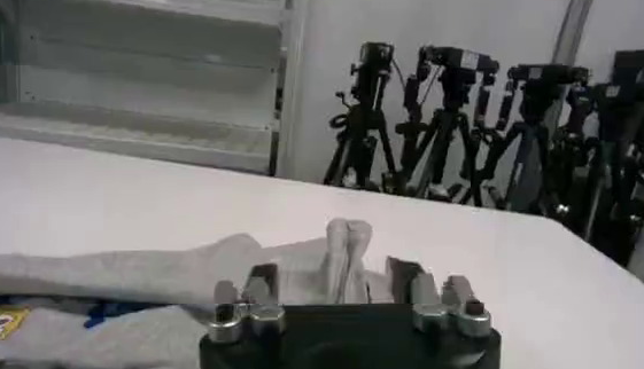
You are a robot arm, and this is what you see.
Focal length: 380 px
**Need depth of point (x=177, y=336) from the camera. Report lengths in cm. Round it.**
Roughly 24 centimeters.

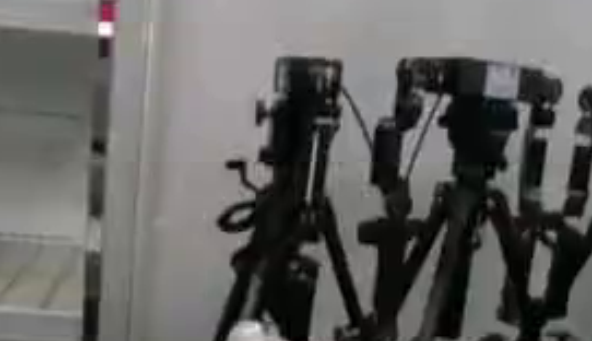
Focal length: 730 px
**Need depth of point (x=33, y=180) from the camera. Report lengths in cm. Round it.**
Roughly 118 centimeters.

